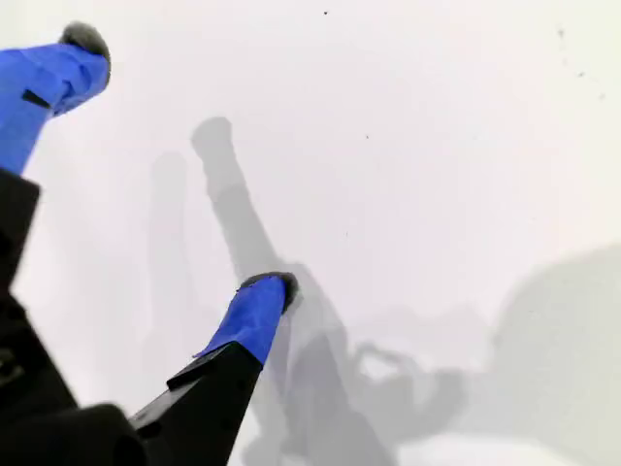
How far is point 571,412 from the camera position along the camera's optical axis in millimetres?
103

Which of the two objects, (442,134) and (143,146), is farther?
(143,146)

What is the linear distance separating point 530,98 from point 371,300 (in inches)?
2.46

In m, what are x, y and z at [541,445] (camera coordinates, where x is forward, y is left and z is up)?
(0.107, -0.055, -0.052)

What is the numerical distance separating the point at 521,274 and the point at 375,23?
0.233 ft

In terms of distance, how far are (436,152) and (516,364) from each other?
0.180 ft

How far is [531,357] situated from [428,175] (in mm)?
50

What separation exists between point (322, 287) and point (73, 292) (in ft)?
0.395

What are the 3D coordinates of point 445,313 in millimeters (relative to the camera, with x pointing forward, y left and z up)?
(112, -34, -21)

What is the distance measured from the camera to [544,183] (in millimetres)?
98

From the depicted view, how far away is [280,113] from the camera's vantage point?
12.6 cm

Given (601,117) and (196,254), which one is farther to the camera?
(196,254)

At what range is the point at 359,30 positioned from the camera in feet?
0.371

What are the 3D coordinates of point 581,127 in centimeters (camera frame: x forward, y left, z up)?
(9.3, -5.7, 2.2)

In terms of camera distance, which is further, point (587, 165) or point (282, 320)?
point (282, 320)

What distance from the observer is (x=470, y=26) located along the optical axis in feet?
0.330

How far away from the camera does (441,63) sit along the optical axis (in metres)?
0.104

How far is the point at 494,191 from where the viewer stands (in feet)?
0.336

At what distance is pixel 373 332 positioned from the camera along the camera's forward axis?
122mm

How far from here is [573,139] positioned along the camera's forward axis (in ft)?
0.308
